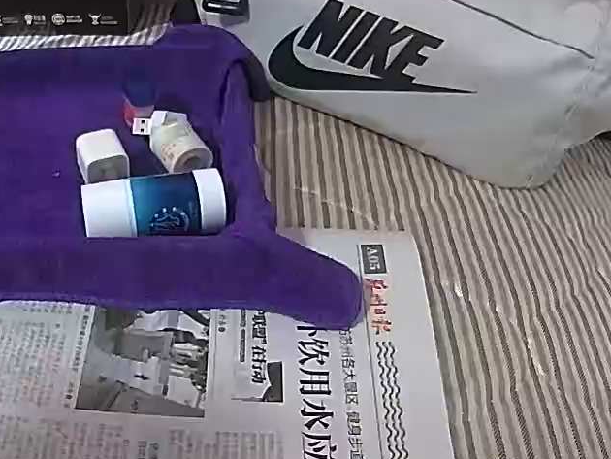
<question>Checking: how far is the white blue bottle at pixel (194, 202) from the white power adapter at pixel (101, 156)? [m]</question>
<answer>Straight-line distance, the white blue bottle at pixel (194, 202) to the white power adapter at pixel (101, 156): 0.070 m.</answer>
